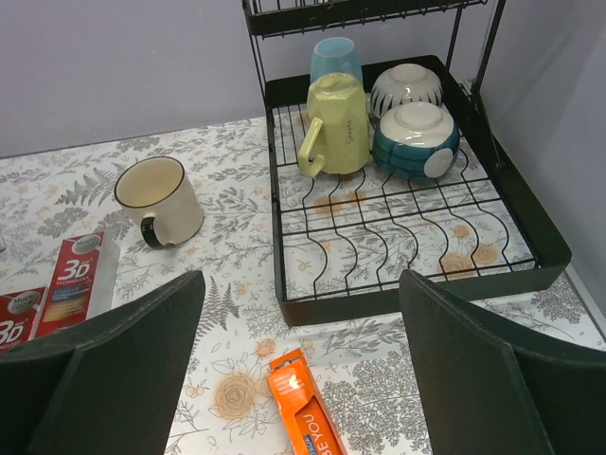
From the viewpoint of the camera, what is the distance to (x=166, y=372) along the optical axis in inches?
4.30

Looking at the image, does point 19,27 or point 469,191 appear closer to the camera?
point 469,191

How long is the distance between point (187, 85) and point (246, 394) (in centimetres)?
49.9

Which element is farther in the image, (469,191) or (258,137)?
(258,137)

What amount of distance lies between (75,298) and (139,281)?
7.4 cm

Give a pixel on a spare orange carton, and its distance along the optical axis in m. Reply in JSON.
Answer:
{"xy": [305, 409], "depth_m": 0.338}

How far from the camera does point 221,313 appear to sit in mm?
431

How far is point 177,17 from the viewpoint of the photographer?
54.0 cm

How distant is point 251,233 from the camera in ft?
1.639

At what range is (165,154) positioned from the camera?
629mm

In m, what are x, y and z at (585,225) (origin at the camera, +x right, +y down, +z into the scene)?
(0.328, -0.008, 0.427)

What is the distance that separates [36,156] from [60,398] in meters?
0.772

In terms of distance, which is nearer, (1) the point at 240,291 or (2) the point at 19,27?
(1) the point at 240,291

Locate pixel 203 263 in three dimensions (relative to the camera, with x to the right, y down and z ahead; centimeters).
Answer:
(-12.9, 4.1, 47.8)

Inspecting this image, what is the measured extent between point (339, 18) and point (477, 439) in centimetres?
34.8

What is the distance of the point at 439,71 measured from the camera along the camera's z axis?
0.576m

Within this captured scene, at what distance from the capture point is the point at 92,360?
0.237ft

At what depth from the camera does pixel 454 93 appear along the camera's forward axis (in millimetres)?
541
